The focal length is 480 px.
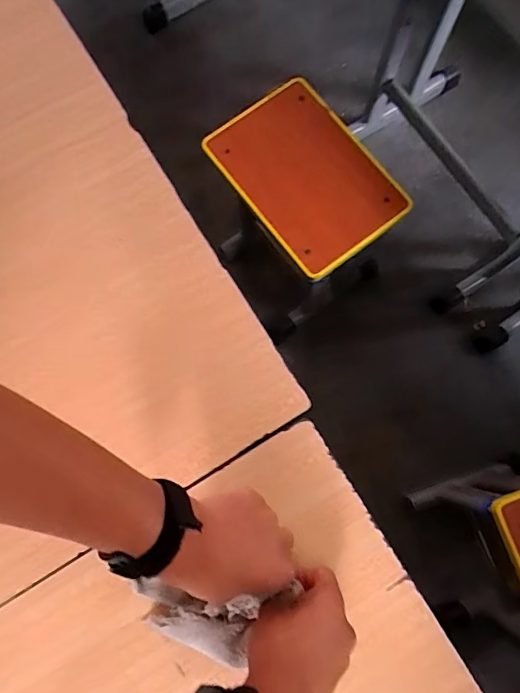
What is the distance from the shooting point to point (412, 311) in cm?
118.7

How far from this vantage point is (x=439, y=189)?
117.9 cm

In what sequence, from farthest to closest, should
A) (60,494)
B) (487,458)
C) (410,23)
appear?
(487,458), (410,23), (60,494)

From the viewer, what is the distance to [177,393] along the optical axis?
19.06 inches

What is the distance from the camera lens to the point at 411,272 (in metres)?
1.176

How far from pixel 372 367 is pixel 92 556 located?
0.891 m

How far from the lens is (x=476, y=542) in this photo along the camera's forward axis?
1.018 meters

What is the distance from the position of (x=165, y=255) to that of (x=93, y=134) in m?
0.169

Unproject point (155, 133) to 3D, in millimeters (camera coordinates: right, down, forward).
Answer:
(-256, -525, 1177)

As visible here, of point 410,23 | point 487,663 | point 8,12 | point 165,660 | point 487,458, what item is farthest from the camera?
point 487,458

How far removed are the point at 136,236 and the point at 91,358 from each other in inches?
5.45

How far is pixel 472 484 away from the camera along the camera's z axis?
1.073 m

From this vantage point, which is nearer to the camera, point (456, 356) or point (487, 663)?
point (487, 663)

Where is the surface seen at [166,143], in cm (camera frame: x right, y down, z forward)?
(-23.7, -51.3, 121.1)

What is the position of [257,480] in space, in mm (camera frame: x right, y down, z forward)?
(-3, 129, 462)

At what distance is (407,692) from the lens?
419mm

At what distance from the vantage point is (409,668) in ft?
1.388

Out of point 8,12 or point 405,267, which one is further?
point 405,267

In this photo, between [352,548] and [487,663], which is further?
[487,663]

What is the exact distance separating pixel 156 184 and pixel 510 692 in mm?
992

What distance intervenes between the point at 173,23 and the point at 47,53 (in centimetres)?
88.0

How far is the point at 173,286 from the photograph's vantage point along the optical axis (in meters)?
0.506

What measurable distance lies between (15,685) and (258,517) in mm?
278
